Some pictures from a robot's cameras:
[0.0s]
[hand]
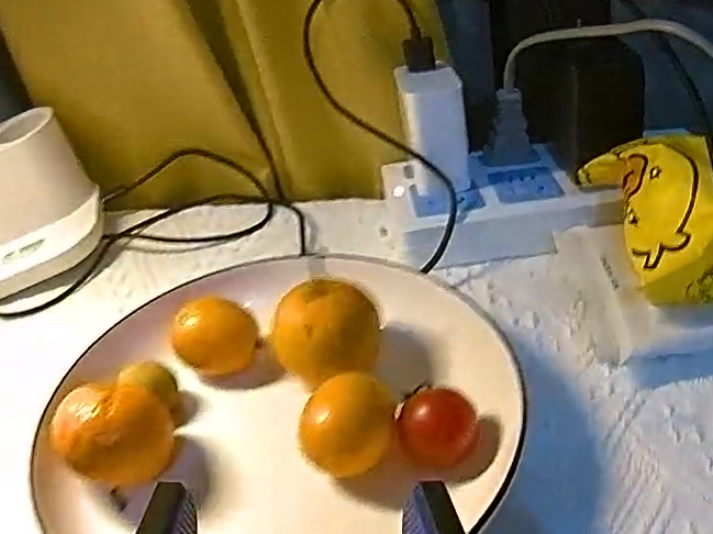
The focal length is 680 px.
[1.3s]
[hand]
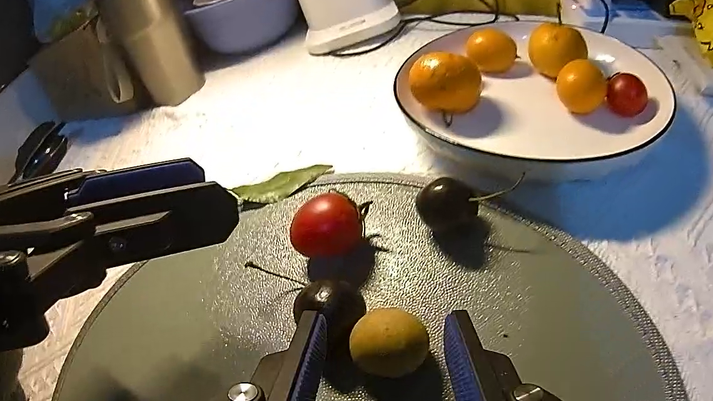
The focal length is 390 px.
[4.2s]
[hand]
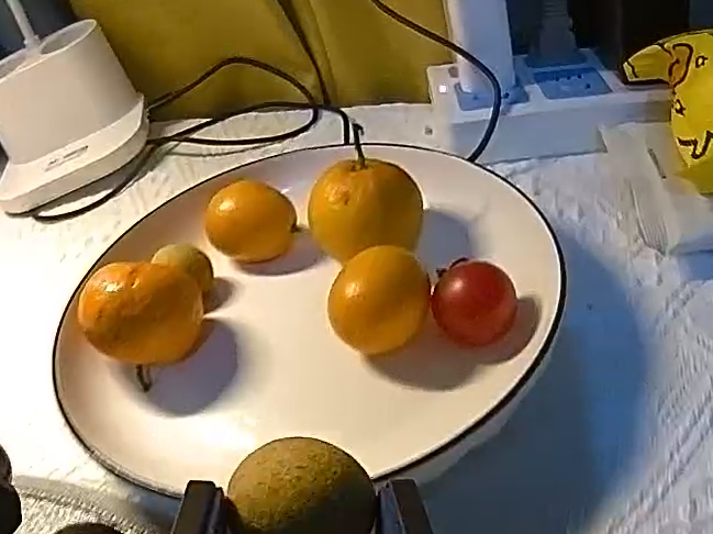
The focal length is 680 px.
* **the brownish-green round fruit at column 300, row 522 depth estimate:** 11.4 cm
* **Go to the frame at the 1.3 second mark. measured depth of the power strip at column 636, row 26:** 25.7 cm
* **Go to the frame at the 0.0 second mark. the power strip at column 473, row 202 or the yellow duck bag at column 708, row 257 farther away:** the power strip
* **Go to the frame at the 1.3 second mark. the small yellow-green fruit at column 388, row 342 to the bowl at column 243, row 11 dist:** 37.8 cm
